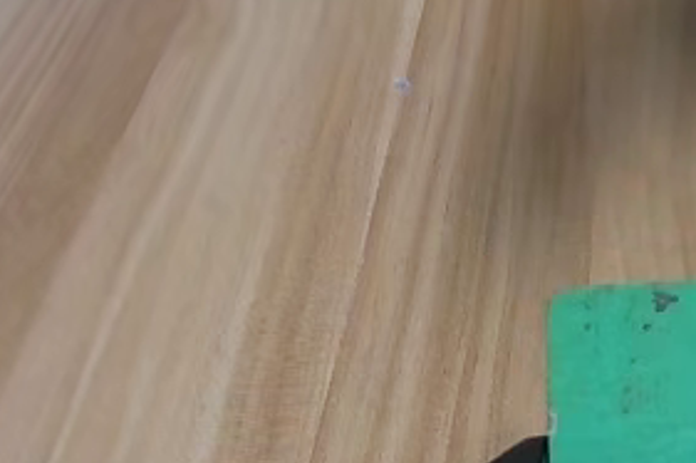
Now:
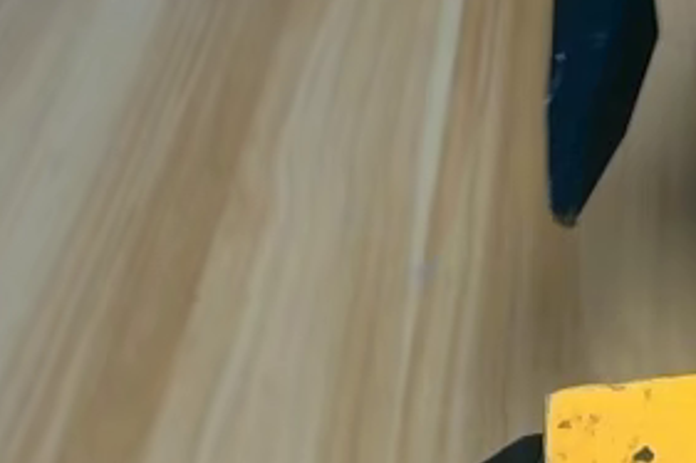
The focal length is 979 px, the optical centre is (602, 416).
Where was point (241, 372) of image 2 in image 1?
[182, 187]
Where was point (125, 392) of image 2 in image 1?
[43, 205]
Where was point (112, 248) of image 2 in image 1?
[46, 59]
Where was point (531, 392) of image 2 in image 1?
[523, 215]
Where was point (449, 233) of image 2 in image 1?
[437, 51]
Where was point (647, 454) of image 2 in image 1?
moved
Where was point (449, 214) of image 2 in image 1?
[439, 32]
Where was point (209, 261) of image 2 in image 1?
[156, 74]
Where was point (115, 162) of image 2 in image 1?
out of view
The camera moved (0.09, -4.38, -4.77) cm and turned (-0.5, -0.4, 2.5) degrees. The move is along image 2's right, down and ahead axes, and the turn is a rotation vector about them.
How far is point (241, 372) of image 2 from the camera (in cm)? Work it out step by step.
Match in image 1: (182, 187)
Lens distortion: small
With the camera's turn undone = (182, 187) rotated by (0.5, 0.4, -2.5) degrees = (179, 197)
Disparity in y = 197 - 372 = -175 px
Pixels from centre = 197 - 416 = -219 px
Depth = (focal length · move down - pixels from centre · move ahead) / disparity = (979 · (-4.38) - (-219) · (-4.77)) / (-175) = (-4288.02 - 1044.63) / (-175) = -5332.65 / (-175) = 30.5 cm
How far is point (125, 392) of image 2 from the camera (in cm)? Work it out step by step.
Match in image 1: (43, 205)
Lens distortion: too large to triangulate
Estimated depth ≈ 30.3 cm
